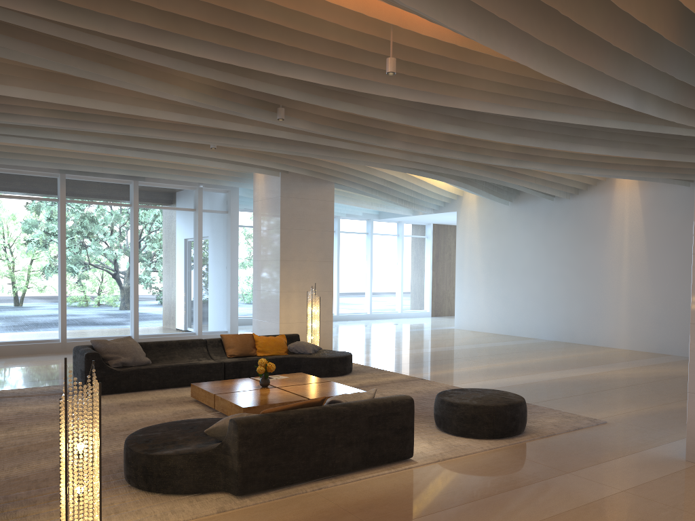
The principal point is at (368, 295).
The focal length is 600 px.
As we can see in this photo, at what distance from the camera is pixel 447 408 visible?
243 inches

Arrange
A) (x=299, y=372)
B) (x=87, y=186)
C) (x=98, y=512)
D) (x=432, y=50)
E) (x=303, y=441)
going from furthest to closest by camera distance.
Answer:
1. (x=87, y=186)
2. (x=299, y=372)
3. (x=432, y=50)
4. (x=303, y=441)
5. (x=98, y=512)

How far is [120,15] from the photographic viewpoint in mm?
4582

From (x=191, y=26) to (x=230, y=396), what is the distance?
388 cm

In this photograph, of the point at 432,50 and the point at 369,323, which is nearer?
the point at 432,50

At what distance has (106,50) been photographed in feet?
18.3

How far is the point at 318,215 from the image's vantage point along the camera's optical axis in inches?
485

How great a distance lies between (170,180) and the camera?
1295 centimetres

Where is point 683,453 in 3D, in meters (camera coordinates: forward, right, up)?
(5.69, 2.98, -1.50)

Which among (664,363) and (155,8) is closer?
(155,8)

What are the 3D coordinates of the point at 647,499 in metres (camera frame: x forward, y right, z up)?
(4.50, 2.09, -1.53)

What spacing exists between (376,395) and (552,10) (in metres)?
5.02

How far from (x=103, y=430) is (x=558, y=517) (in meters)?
4.50

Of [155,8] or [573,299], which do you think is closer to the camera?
[155,8]

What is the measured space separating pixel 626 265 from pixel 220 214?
929 cm

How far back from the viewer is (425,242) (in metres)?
22.6

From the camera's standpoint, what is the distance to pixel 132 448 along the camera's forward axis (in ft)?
15.0

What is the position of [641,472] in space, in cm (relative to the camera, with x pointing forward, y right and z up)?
(513, 233, -151)

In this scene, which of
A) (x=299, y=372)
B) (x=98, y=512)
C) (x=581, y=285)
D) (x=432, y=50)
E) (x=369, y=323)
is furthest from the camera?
(x=369, y=323)

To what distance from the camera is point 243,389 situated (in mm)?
7275

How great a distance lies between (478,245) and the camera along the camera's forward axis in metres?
17.2

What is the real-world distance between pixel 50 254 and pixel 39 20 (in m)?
8.23

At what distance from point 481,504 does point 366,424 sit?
113cm
